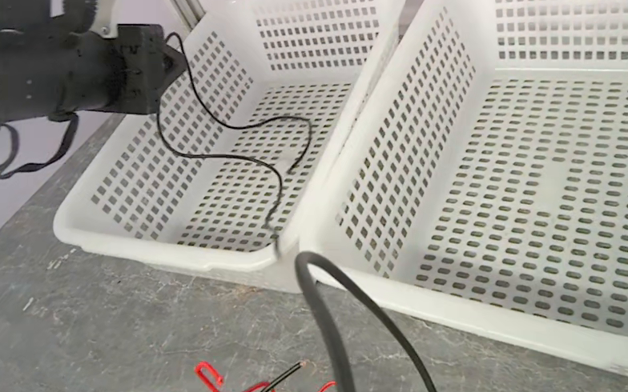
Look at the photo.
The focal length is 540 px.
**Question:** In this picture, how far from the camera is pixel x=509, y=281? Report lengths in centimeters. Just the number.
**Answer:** 40.2

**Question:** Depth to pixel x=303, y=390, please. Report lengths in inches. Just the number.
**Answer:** 16.7

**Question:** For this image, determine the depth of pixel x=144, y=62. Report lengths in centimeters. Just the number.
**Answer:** 42.5

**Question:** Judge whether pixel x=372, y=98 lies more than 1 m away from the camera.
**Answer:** no

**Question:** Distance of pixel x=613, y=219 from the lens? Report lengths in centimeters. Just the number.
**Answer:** 39.7

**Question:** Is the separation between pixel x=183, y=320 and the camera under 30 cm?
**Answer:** no

